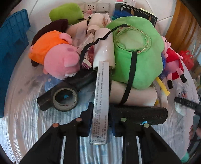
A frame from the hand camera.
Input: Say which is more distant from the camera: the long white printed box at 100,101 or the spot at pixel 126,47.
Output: The spot at pixel 126,47 sits farther back.
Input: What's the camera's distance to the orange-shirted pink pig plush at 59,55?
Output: Depth: 12.1cm.
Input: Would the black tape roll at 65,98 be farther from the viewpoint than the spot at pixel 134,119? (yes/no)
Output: yes
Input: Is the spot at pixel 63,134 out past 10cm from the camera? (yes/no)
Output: no
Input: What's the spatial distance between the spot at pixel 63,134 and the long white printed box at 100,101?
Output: Straight line: 6.2cm.
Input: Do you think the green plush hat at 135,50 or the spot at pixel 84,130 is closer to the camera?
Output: The spot at pixel 84,130, by the look of it.
